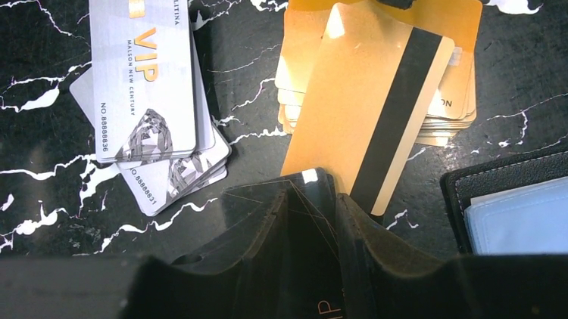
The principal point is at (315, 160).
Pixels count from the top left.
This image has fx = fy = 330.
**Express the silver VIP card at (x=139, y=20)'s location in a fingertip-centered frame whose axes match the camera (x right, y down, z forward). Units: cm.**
-8.6, -8.8, 1.4

